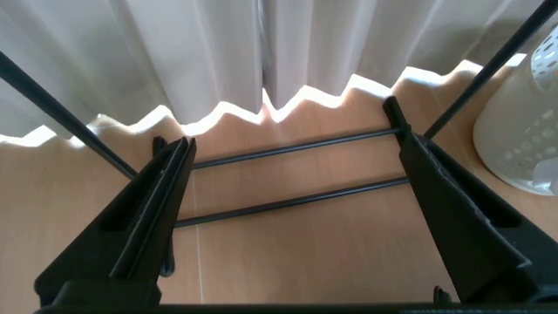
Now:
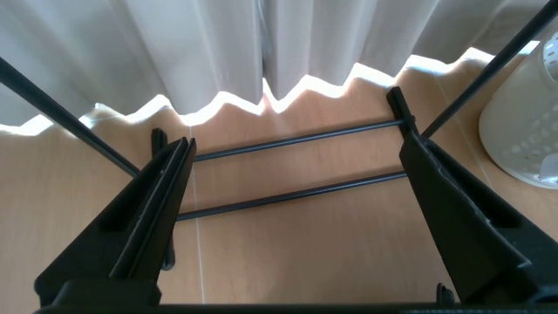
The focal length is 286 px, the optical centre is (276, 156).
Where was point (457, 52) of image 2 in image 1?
[451, 64]
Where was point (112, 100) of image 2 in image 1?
[115, 111]
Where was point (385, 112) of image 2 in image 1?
[382, 121]
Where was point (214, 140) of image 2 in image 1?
[214, 149]
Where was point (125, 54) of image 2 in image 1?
[129, 64]
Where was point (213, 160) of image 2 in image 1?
[213, 168]
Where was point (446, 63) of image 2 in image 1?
[441, 74]
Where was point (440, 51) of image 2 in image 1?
[435, 63]
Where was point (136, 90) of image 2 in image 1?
[138, 99]
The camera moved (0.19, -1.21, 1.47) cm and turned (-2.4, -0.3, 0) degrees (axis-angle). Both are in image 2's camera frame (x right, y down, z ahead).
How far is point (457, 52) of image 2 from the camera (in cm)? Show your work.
Match in image 1: (451, 64)
Lens distortion: small
Without the rotation = (451, 64) rotated by (2.4, 0.3, 0) degrees = (456, 50)
Parallax in y = 50 - 52 = -2 px, too small to triangulate
Estimated depth ≈ 90.4 cm
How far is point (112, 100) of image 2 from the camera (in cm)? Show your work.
Match in image 1: (115, 111)
Lens distortion: small
Without the rotation = (115, 111) rotated by (2.4, 0.3, 0) degrees = (116, 99)
Parallax in x = 116 - 112 = 4 px, too small to triangulate
Estimated depth ≈ 83.2 cm
